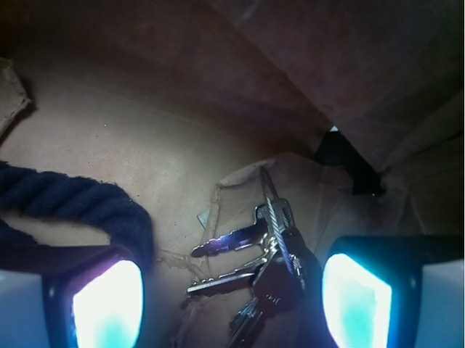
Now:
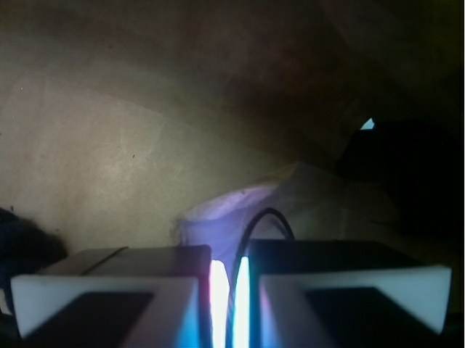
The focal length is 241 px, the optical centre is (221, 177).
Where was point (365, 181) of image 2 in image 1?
[333, 164]
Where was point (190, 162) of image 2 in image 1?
[219, 153]
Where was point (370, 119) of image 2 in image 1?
[335, 124]
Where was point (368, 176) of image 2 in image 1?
[335, 160]
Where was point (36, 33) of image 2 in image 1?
[118, 70]
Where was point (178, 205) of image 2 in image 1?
[213, 181]
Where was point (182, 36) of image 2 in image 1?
[213, 74]
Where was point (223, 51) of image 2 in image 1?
[239, 83]
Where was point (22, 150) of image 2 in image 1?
[114, 146]
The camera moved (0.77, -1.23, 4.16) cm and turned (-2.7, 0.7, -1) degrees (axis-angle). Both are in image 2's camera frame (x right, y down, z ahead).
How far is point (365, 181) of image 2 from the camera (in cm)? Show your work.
Match in image 1: (333, 164)
Lens distortion: small
Corrected for the turn = (333, 164) rotated by (2.7, -0.7, 1) degrees = (330, 155)
Parallax in x = 330 - 365 = -35 px
Pixels from centre = 330 - 221 = 109 px
Depth = (focal length · move right - pixels from centre · move ahead) / parallax = (241 · 0.77 - 109 · 4.16) / (-35) = (185.57 - 453.44) / (-35) = -267.87 / (-35) = 7.7 cm
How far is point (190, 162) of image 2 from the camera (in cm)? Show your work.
Match in image 1: (219, 153)
Lens distortion: small
Corrected for the turn = (219, 153) rotated by (2.7, -0.7, 1) degrees = (217, 141)
Parallax in x = 217 - 190 = 27 px
Pixels from centre = 217 - 221 = -4 px
Depth = (focal length · move right - pixels from centre · move ahead) / parallax = (241 · 0.77 - (-4) · 4.16) / 27 = (185.57 - (-16.64)) / 27 = 202.21 / 27 = 7.5 cm
